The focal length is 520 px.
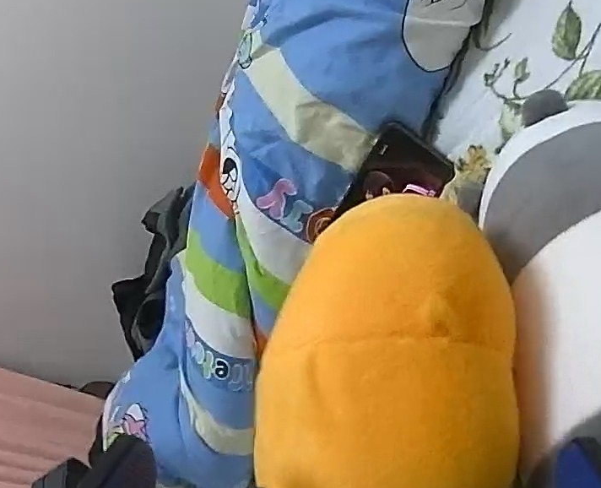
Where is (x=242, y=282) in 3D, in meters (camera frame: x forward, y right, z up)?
(0.648, -0.073, -0.047)

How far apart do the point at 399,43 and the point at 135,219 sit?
101.3cm

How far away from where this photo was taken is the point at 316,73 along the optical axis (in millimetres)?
452

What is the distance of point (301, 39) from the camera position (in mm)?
454

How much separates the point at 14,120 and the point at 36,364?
0.852 m

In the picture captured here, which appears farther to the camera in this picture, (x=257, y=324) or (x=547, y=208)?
(x=257, y=324)

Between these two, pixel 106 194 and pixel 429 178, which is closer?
pixel 429 178

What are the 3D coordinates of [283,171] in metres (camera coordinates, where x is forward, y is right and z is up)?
(0.525, -0.018, 0.073)

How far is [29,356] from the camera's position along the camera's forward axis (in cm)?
153.6

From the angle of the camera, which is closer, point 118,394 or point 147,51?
point 118,394

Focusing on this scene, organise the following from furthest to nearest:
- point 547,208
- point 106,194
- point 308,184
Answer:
point 106,194 > point 308,184 > point 547,208

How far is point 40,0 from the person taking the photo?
3.158 ft

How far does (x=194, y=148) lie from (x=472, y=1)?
0.891m

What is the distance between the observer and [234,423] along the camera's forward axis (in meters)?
0.684

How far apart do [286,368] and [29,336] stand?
5.347ft

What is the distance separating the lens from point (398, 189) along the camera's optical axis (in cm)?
48.0

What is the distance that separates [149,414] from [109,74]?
29.62 inches

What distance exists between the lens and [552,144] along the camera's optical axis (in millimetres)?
180

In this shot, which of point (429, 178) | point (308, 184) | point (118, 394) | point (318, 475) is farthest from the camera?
point (118, 394)

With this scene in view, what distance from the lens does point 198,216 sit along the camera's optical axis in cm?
70.9

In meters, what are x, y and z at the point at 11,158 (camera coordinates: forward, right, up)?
(1.160, -0.737, 0.230)

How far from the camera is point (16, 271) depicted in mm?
1343

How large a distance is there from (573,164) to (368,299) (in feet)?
0.316
